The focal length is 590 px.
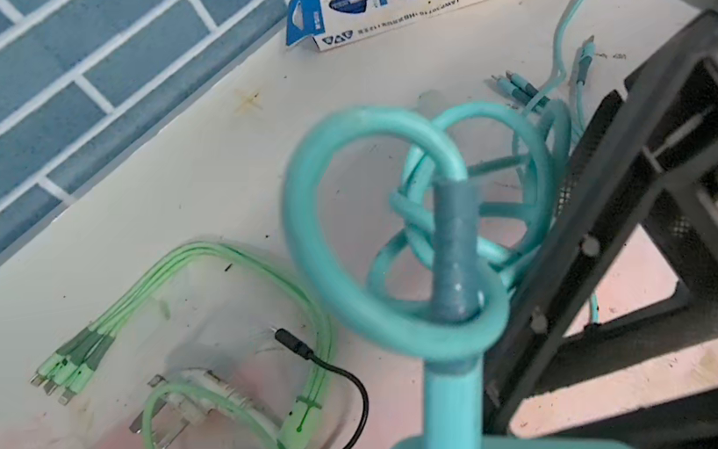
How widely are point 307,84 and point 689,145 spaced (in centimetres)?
38.4

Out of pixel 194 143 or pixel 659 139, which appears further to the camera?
pixel 194 143

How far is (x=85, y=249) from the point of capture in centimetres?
44.0

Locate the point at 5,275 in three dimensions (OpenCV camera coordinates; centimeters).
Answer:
(-21.7, 2.9, 45.2)

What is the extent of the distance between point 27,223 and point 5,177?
0.041 m

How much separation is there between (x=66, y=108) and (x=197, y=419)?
237mm

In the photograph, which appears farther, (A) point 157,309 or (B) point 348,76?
(B) point 348,76

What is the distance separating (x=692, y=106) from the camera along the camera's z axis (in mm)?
79

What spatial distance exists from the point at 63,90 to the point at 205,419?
0.777 ft

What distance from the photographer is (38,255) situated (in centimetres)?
45.1

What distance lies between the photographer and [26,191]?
0.480 meters

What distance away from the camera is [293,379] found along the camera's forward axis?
1.130 feet

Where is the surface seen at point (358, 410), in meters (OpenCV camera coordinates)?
(0.004, 0.091, 0.323)

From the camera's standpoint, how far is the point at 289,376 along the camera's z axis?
0.346 m

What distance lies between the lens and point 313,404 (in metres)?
0.318

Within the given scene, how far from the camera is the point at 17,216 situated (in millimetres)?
487

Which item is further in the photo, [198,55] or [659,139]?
[198,55]
